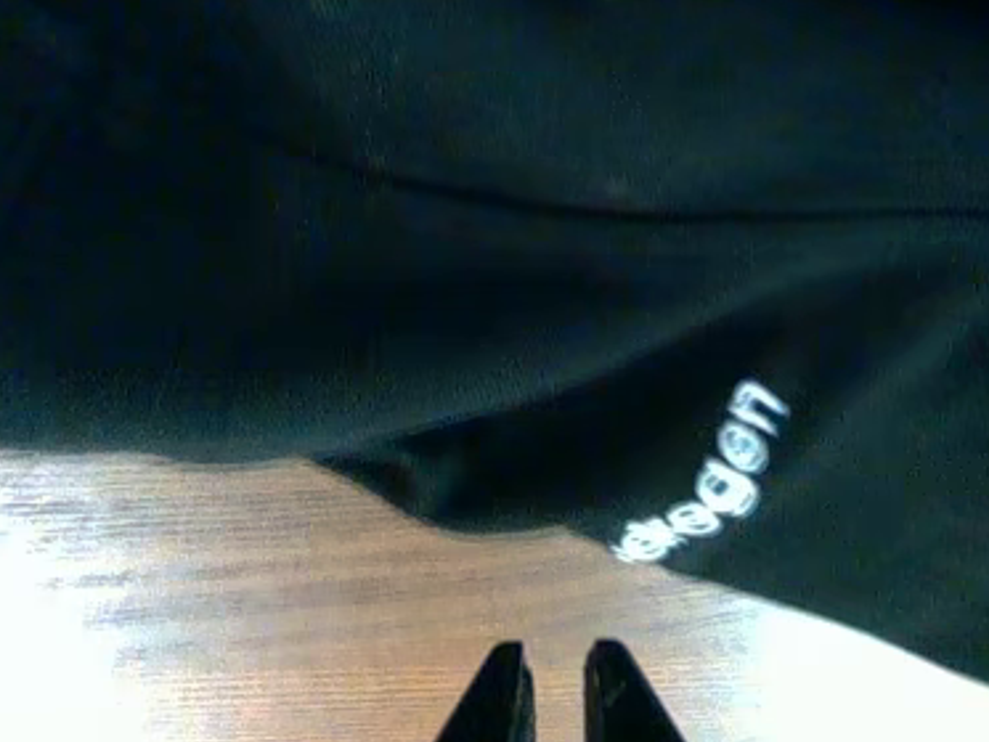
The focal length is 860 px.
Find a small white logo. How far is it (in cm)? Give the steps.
Pixel: (727, 488)
Edge pixels: (657, 560), (782, 402)
Span in pixels = √((782 - 657)² + (560 - 402)²) = 201 px
True span ≈ 4.0 cm
Depth = focal length × true span / span in pixels = 860 × 4.0 / 201 = 17.1 cm
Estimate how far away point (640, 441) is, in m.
0.161
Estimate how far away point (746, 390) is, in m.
0.159
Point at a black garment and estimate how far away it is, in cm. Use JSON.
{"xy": [603, 215], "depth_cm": 14.8}
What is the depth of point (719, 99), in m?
0.137
